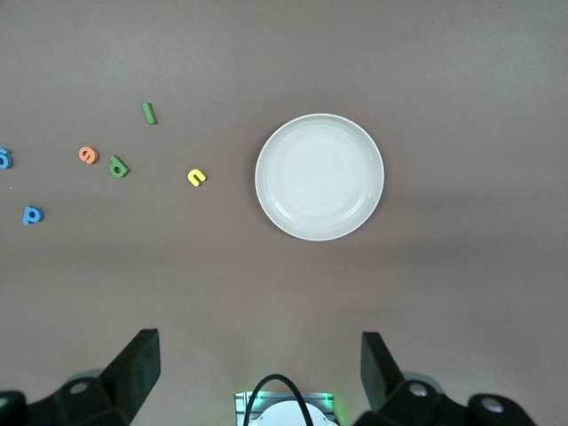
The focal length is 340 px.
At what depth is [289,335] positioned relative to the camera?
636 millimetres

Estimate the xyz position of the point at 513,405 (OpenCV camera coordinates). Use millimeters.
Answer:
(64, 54, 96)

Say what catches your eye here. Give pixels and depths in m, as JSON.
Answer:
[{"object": "beige plate", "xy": [319, 177], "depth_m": 0.547}]

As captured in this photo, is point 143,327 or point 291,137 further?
point 143,327

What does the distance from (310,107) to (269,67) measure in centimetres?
8.4

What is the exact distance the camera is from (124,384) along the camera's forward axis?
4.59 inches

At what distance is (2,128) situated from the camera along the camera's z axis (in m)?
0.54

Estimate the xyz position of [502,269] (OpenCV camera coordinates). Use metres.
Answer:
(0.375, 0.095, 0.589)

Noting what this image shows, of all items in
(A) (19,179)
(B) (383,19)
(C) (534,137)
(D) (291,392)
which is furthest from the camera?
(D) (291,392)

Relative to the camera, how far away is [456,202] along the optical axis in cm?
55.8

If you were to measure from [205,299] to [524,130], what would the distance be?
593mm

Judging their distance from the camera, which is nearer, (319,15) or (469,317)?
(319,15)

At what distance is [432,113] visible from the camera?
519 millimetres

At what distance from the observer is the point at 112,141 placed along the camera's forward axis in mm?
541

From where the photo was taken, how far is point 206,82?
51.3 centimetres

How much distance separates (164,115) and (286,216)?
0.808ft

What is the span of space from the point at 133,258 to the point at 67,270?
125 mm

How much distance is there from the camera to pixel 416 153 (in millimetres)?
537
